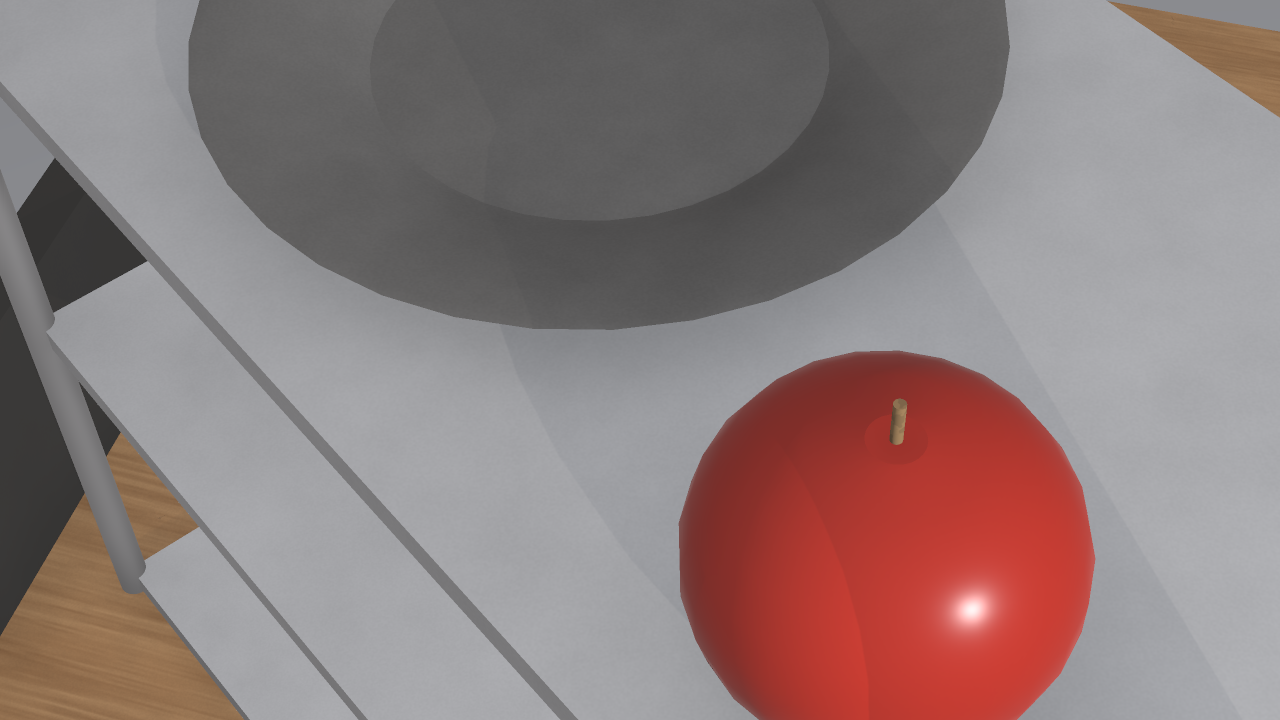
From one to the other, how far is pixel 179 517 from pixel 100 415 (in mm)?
53

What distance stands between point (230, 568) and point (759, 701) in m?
0.453

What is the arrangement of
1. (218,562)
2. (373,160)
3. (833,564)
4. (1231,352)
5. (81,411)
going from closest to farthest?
(833,564) < (1231,352) < (373,160) < (81,411) < (218,562)

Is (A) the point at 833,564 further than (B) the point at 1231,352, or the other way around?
(B) the point at 1231,352

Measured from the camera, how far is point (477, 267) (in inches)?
19.33

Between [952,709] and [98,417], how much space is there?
538mm

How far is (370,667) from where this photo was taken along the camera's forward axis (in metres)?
0.606

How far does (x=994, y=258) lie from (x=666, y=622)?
130 millimetres

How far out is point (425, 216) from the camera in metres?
0.505

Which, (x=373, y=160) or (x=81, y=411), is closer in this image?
(x=373, y=160)

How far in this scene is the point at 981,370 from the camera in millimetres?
483

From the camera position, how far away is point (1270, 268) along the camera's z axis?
50.1cm

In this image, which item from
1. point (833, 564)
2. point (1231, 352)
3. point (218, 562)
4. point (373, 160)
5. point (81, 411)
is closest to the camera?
point (833, 564)

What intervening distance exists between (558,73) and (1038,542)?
0.221 meters

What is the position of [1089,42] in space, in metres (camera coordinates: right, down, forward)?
(0.119, -0.084, 0.553)

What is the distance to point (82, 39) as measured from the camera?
565 mm

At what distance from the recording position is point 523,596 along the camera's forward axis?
44.7 cm

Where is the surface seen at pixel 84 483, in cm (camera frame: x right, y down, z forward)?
(-20.0, 4.5, 75.5)

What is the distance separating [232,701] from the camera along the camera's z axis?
0.773 meters

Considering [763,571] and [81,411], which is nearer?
[763,571]

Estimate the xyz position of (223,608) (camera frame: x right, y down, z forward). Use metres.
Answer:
(-0.158, 0.094, 0.793)

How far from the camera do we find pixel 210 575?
0.803 metres

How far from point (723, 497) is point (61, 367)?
38.4 cm
